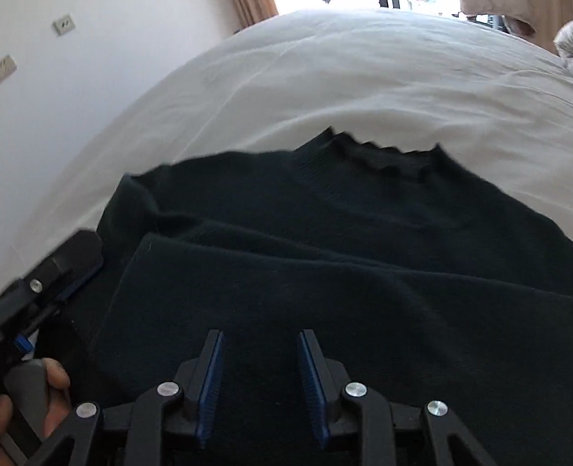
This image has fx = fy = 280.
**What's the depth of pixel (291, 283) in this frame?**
13.1 centimetres

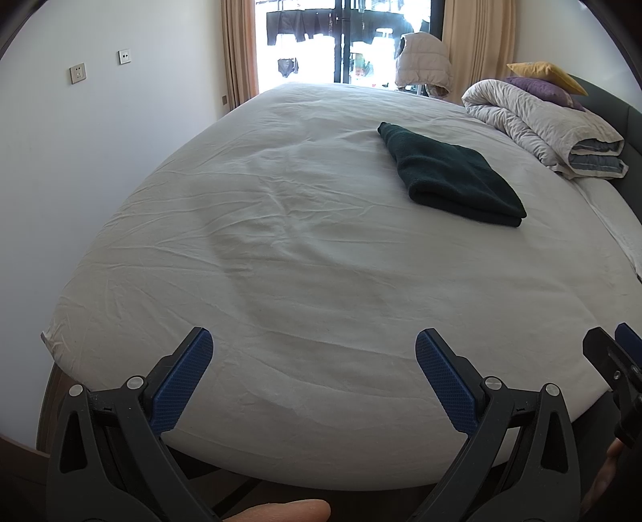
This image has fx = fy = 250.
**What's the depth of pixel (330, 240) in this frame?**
32.2 centimetres

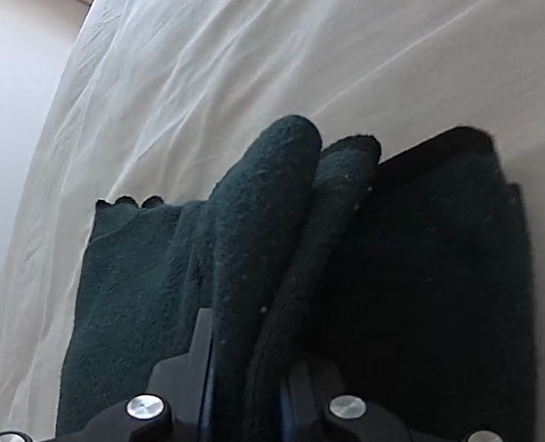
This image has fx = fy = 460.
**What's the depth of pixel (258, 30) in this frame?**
30.8 centimetres

